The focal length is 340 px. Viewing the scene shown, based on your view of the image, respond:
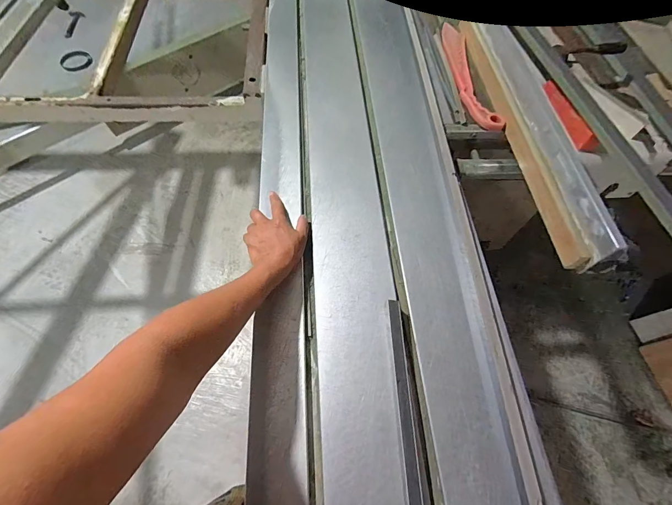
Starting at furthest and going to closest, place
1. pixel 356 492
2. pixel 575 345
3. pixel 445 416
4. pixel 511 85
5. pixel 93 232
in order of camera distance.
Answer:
pixel 93 232, pixel 575 345, pixel 511 85, pixel 445 416, pixel 356 492

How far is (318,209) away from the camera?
1.942 ft

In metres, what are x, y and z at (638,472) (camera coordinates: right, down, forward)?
(1.008, 0.733, 1.119)

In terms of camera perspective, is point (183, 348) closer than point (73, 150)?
Yes

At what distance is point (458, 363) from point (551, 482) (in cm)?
16.7

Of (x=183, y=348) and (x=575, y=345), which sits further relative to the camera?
(x=575, y=345)

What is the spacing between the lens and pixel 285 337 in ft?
1.570

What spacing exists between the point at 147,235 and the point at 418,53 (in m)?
1.255

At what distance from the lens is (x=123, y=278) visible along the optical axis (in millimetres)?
1351

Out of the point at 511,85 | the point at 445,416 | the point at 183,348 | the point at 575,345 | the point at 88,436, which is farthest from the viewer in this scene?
the point at 575,345

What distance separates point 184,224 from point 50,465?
4.632 ft

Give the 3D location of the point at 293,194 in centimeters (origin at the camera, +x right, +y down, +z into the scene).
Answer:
(-7.6, -10.5, 60.4)

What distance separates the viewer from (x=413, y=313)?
1.686ft

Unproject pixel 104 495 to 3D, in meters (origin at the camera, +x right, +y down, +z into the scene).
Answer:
(-0.146, 0.153, 0.211)

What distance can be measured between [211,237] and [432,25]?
1141 mm

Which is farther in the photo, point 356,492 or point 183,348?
point 356,492

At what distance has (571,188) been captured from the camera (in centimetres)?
54.6

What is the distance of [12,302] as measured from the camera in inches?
48.40

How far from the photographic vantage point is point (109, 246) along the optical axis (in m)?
1.395

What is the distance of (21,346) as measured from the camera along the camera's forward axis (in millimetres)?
1169

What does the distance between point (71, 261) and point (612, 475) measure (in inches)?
84.69

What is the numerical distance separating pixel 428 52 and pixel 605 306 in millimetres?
1225

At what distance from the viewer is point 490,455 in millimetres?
421
